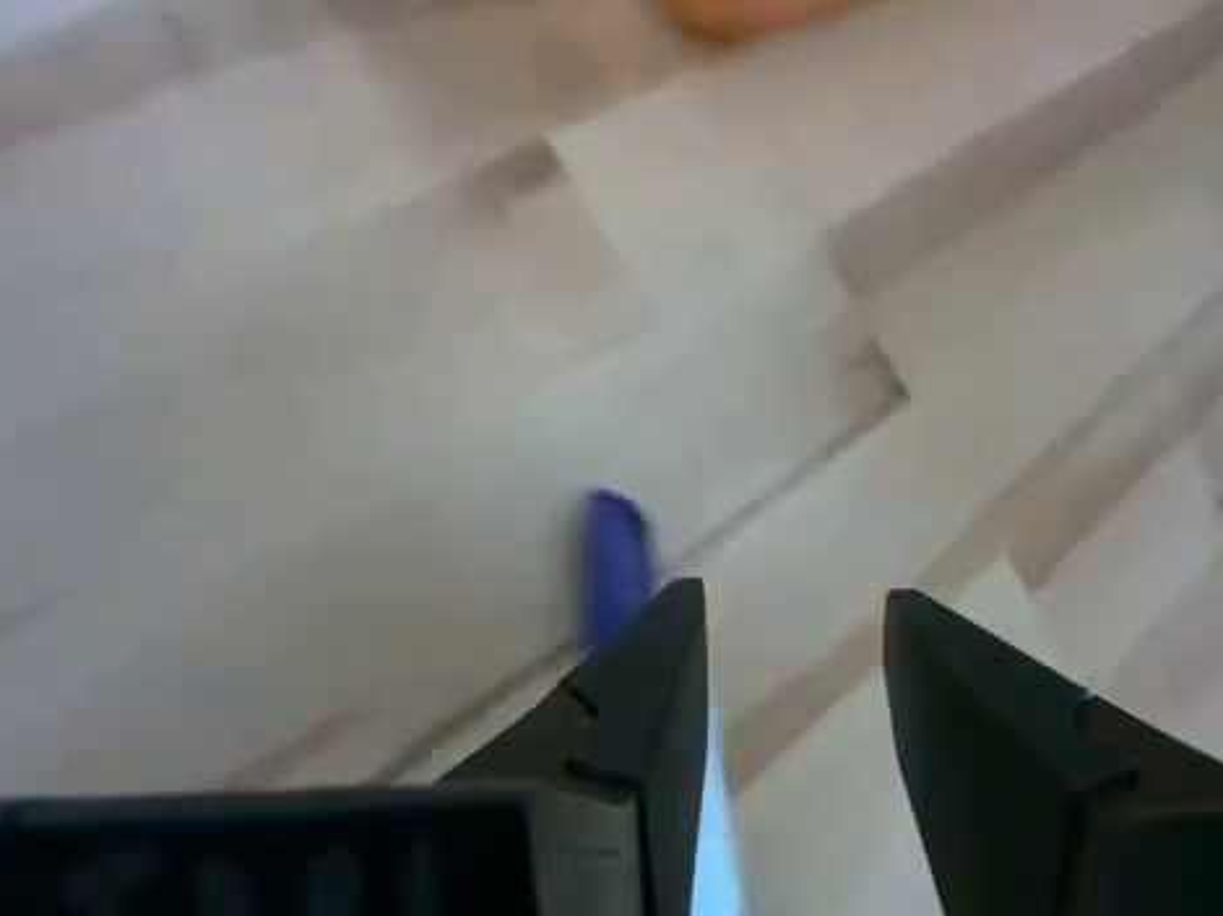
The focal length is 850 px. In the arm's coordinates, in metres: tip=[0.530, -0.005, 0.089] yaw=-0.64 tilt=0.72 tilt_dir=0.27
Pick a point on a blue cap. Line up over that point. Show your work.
Blue cap: at (615, 558)
Where the gripper would land: (630, 630)
Error right in the picture ≈ -0.005 m
Error up in the picture ≈ 0.014 m
Picture right, in the arm's axes = (cos(yaw), sin(yaw)) = (cos(-0.64), sin(-0.64)) = (0.802, -0.597)
Picture up, in the arm's axes = (-sin(yaw), cos(yaw)) = (0.597, 0.802)
Move = error right × picture right + error up × picture up = -0.005 × (0.802, -0.597) + 0.014 × (0.597, 0.802) = (0.004, 0.014) m
Target = tip + move = (0.530, -0.005) + (0.004, 0.014) = (0.534, 0.009) m
Length of the move = √(0.004² + 0.014²) = 0.015 m
Lined up to begin with (within 0.02 m)? 0.015 < 0.02, so yes
